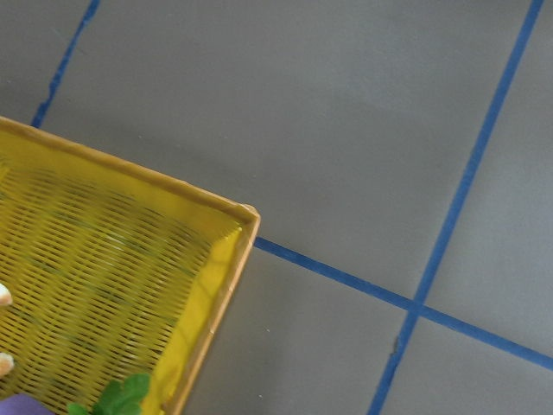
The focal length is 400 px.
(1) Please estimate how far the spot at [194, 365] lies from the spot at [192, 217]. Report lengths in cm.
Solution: 11.7cm
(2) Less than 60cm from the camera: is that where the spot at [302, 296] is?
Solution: yes
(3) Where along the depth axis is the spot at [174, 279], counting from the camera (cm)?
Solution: 36.0cm
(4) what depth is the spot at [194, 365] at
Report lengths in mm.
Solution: 295mm
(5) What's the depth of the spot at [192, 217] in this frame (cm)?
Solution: 34.0cm
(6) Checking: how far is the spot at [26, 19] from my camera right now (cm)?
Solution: 40.1cm
